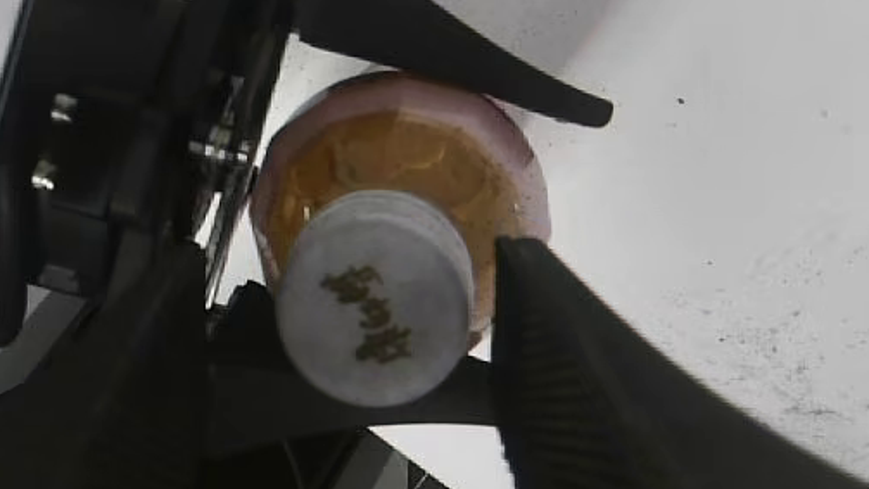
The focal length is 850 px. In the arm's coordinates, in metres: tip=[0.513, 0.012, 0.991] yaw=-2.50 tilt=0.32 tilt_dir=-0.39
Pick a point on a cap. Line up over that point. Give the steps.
Cap: at (374, 318)
Spot straight below the gripper: (351, 308)
Gap right in the image: about 0.003 m
Gap up in the image: about 0.000 m
Image right, in the arm's axes = (cos(yaw), sin(yaw)) = (cos(-2.50), sin(-2.50)) = (-0.801, -0.598)
Image up, in the arm's axes = (-sin(yaw), cos(yaw)) = (0.598, -0.801)
Move = gap right * image right + gap up * image up = 0.003 * (-0.801, -0.598) + 0.000 * (0.598, -0.801) = (-0.002, -0.002) m
Goal = tip + move = (0.513, 0.012) + (-0.002, -0.002) = (0.511, 0.010) m
Distance to move = sqrt((-0.002)^2 + (-0.002)^2) = 0.003 m
Lined up before the move (within 0.02 m)? 0.003 < 0.02, so yes
